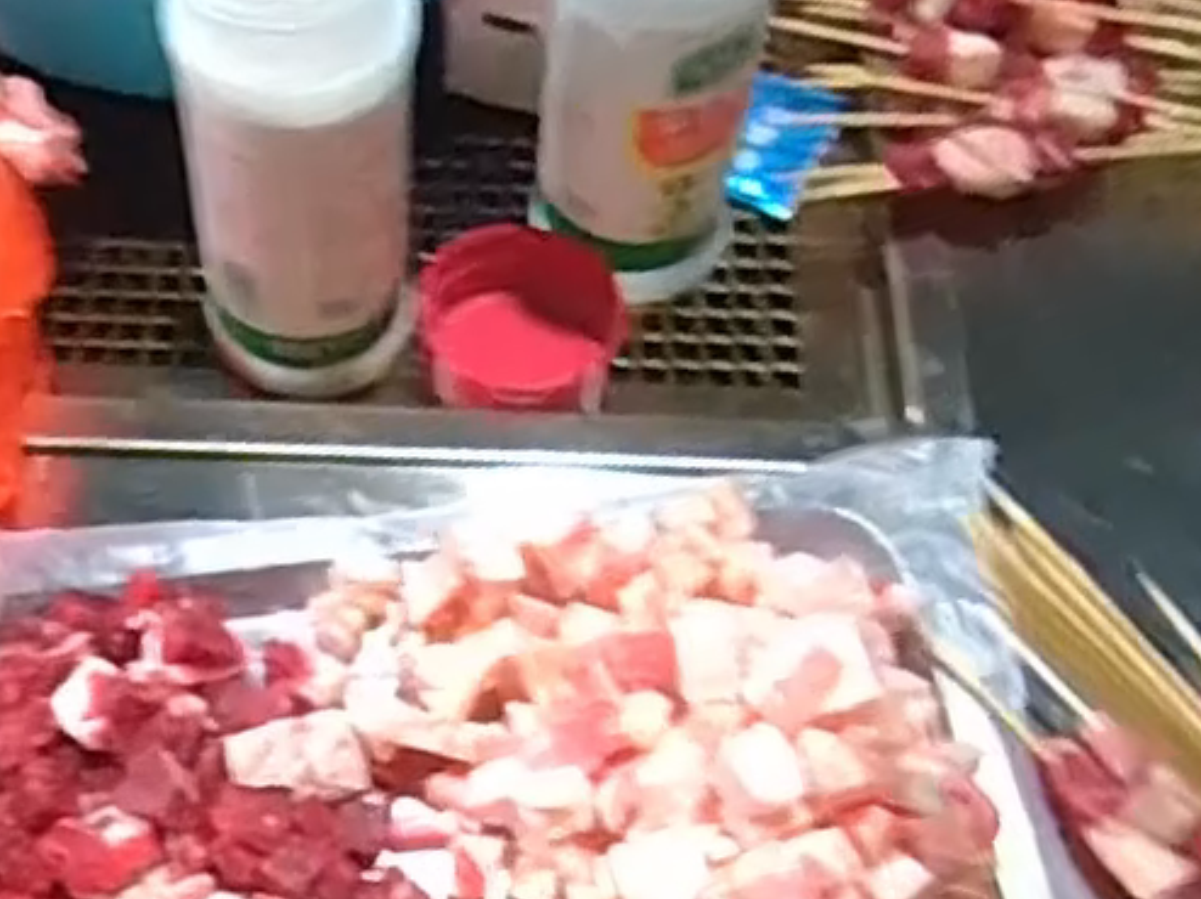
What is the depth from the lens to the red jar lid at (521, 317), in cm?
50.1
